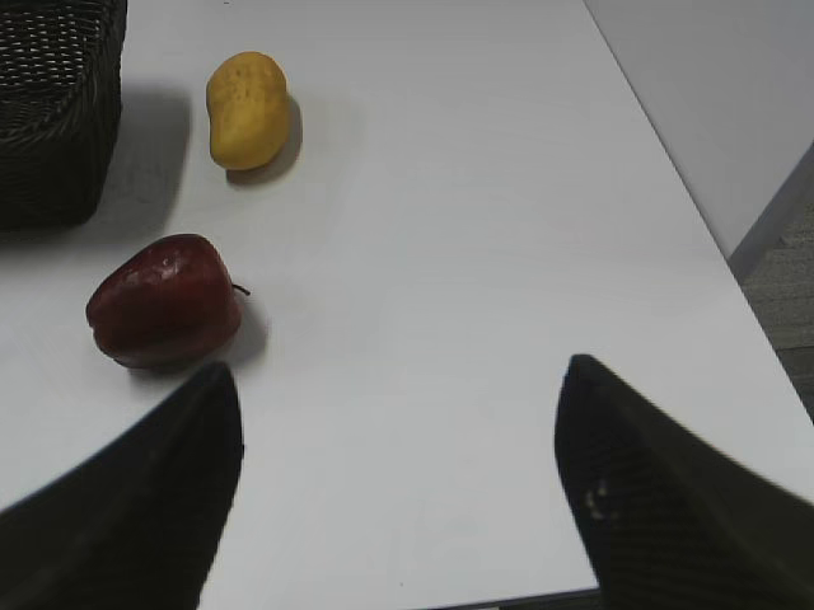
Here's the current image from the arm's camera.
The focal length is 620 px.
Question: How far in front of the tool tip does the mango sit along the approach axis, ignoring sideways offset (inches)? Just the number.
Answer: 14.2

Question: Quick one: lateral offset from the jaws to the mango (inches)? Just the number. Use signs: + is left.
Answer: 4.1

